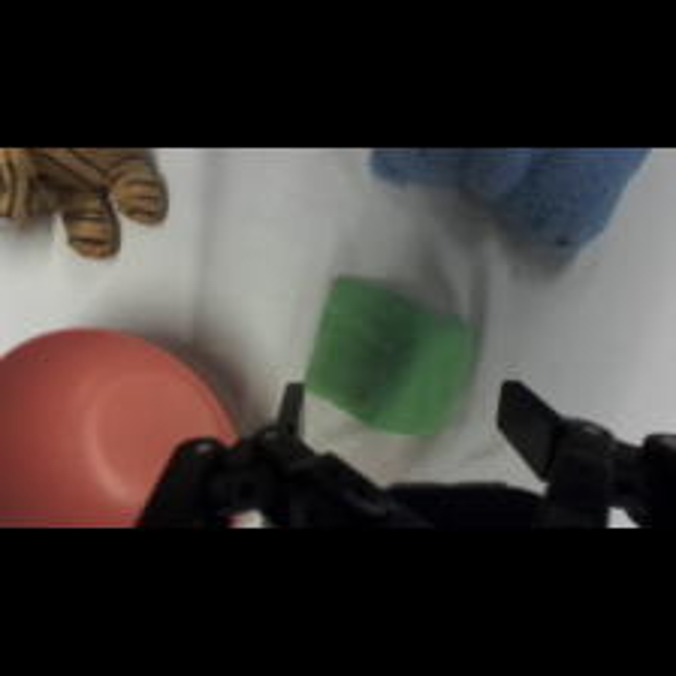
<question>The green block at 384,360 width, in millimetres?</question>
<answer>89 mm.</answer>
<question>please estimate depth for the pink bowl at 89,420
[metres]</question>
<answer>0.268 m.</answer>
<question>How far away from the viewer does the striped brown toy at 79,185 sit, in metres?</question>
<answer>0.233 m.</answer>
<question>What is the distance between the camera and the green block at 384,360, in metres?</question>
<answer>0.204 m.</answer>
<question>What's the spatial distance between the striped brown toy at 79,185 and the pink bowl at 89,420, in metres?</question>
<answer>0.163 m.</answer>
